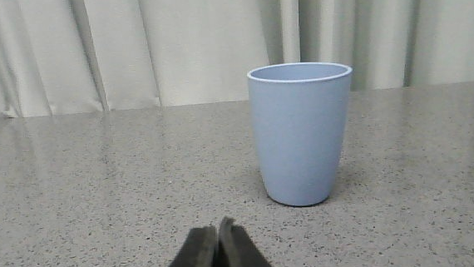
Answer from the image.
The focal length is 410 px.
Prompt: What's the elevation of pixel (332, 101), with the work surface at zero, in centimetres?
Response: 8.8

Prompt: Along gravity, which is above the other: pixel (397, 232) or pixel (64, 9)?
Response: pixel (64, 9)

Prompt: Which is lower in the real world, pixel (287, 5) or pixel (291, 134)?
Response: pixel (291, 134)

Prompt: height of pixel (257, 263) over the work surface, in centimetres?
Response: 10.4

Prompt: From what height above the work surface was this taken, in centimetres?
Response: 16.3

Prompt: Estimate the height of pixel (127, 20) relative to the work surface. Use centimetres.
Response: 13.9

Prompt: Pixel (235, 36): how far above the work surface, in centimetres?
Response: 10.2

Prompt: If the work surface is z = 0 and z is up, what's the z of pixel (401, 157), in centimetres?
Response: 0.0

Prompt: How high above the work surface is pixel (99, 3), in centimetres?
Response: 16.5

